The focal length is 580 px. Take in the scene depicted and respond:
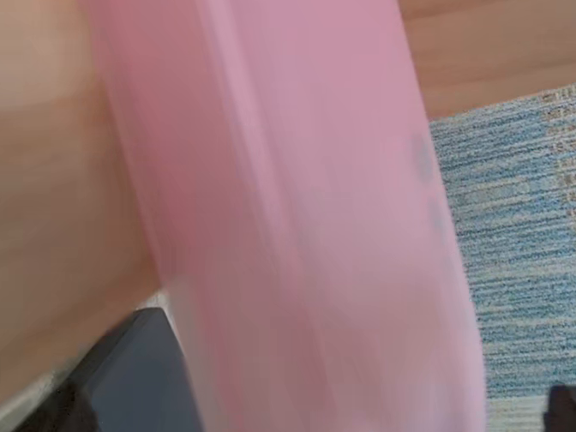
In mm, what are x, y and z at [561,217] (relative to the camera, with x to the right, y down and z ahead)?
(269, -1, 559)

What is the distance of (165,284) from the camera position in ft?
0.413

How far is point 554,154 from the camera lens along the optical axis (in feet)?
1.783

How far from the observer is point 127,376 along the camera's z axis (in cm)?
33.1

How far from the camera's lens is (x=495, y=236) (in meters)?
0.592

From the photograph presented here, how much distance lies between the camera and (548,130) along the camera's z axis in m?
0.539

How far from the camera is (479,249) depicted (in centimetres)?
60.3

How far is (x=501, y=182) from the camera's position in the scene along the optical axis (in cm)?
57.3

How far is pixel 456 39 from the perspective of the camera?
135 millimetres

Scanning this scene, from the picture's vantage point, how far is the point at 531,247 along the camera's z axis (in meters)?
0.581
